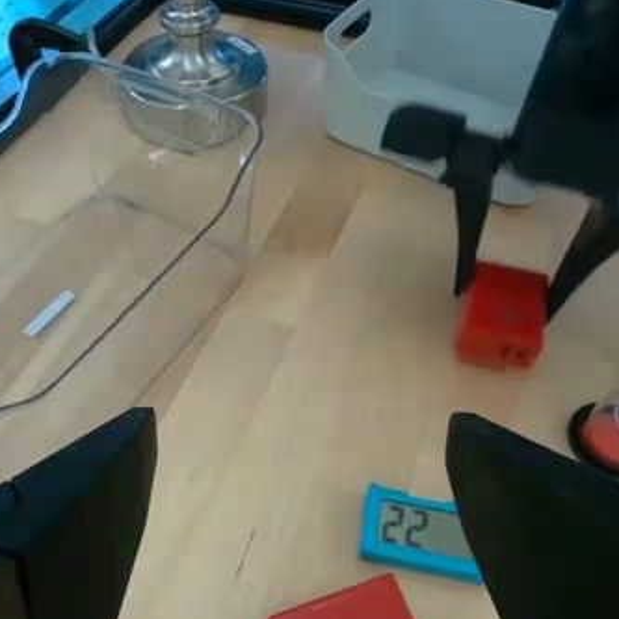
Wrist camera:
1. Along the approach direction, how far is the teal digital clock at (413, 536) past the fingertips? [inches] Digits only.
5.7
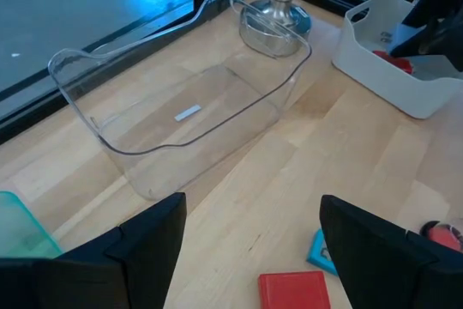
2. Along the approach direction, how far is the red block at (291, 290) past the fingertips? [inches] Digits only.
4.0
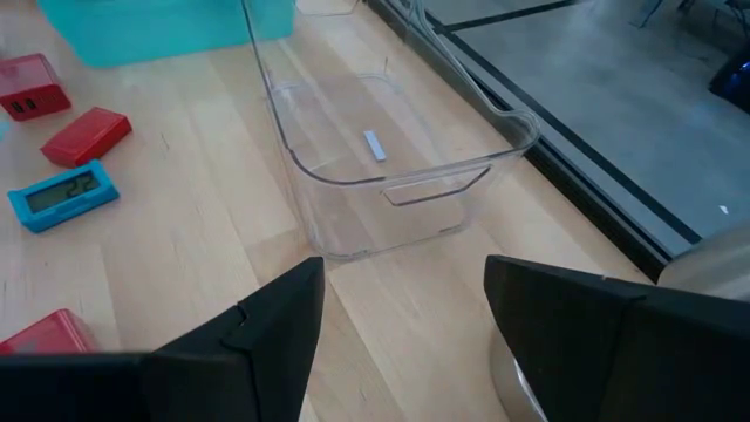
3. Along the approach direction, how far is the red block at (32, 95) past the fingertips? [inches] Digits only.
10.2
